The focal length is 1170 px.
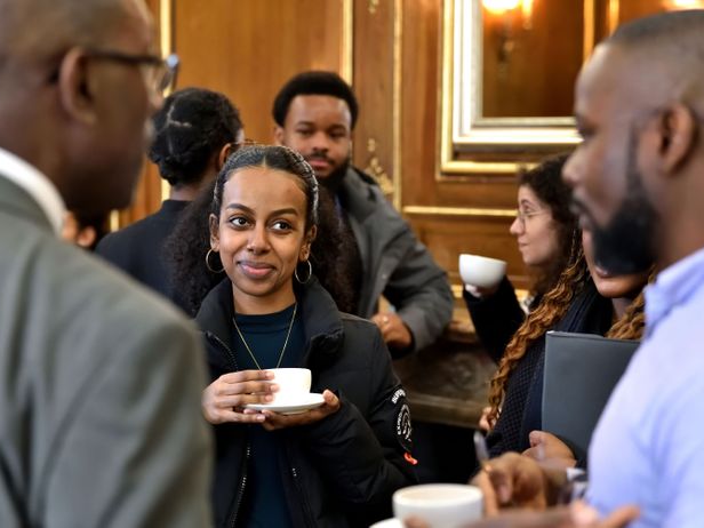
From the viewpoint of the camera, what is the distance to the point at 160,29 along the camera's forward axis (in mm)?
4911

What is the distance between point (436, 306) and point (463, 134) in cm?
81

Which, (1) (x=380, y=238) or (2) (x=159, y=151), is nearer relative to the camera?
(2) (x=159, y=151)

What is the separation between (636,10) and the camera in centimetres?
404

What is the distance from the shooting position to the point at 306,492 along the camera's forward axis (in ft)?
7.14

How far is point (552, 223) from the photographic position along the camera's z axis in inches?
111

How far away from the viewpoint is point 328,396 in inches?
84.0

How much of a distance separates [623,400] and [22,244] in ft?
2.06

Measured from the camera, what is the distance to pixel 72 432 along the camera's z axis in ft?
3.22

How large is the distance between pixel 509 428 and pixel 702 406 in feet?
3.93

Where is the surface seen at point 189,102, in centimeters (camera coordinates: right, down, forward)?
(-42, -42, 304)

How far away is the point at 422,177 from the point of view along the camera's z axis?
4.34 metres

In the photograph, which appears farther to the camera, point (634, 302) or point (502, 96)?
point (502, 96)

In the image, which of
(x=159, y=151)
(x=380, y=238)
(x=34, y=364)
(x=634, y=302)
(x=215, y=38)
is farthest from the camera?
(x=215, y=38)

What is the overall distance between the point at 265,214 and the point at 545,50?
2.11 m

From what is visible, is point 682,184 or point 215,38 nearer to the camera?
point 682,184

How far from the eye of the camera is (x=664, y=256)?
130 cm

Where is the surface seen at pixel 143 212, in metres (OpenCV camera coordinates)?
(-0.90, -0.22, 5.04)

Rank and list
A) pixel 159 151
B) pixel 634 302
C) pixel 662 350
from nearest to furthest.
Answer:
pixel 662 350 → pixel 634 302 → pixel 159 151

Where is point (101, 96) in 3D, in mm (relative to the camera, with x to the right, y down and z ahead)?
(-243, -162, 1132)

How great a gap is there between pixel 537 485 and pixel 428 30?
2924 millimetres

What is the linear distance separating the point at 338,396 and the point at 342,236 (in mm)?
505
